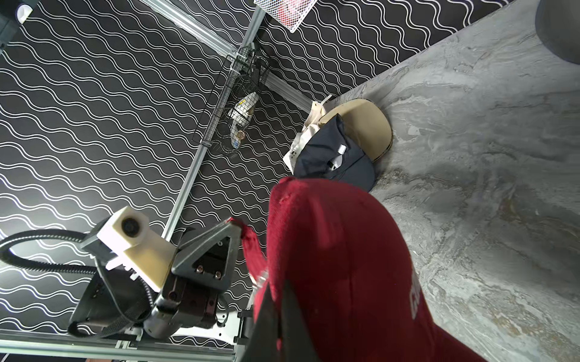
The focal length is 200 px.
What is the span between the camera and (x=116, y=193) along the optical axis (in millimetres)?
652

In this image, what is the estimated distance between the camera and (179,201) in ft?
2.34

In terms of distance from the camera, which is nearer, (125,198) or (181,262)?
(181,262)

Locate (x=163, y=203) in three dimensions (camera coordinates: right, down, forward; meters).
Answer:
(-0.410, 0.087, 0.707)

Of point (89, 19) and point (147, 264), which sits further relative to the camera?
point (89, 19)

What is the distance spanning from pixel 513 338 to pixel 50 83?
1102 millimetres

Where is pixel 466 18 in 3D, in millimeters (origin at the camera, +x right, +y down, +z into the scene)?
(410, -326, 446)

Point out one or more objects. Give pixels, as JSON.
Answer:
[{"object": "small metal buckle", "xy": [262, 277]}]

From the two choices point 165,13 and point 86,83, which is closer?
point 86,83

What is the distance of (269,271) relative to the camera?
0.09m

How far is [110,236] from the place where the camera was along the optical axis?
0.20m

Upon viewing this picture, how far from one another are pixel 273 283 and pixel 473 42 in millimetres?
588

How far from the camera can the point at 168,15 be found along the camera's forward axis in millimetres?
729

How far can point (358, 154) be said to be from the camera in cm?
47.7

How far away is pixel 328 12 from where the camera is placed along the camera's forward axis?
55.5cm

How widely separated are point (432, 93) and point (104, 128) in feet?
3.01

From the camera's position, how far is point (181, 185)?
73.1 cm

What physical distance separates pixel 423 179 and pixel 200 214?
2.286 ft
